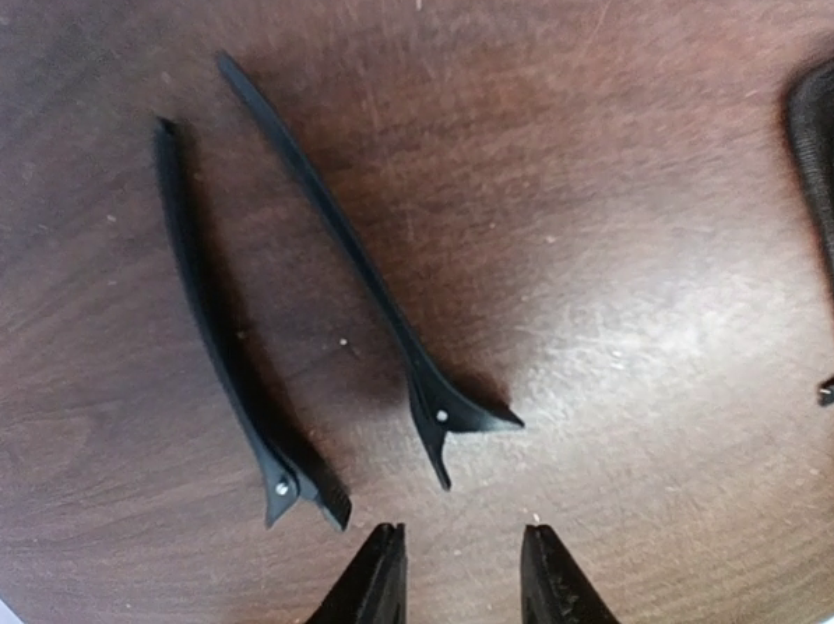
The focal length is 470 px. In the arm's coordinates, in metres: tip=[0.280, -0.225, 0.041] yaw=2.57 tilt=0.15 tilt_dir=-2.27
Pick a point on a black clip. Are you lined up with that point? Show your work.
Black clip: at (442, 408)
Spot straight below the gripper: (461, 460)
Offset right in the image ≈ -0.005 m
Offset up in the image ≈ 0.022 m
Image right, in the arm's axes = (cos(yaw), sin(yaw)) = (cos(2.57), sin(2.57)) = (-0.841, 0.541)
Image up, in the arm's axes = (-sin(yaw), cos(yaw)) = (-0.541, -0.841)
Move = offset right × image right + offset up × image up = -0.005 × (-0.841, 0.541) + 0.022 × (-0.541, -0.841) = (-0.008, -0.021) m
New position = tip + move = (0.280, -0.225) + (-0.008, -0.021) = (0.272, -0.246) m
Length of the move = √((-0.008)² + (-0.021)²) = 0.022 m
Lined up (within 0.02 m)? 0.022 ≥ 0.02, so no
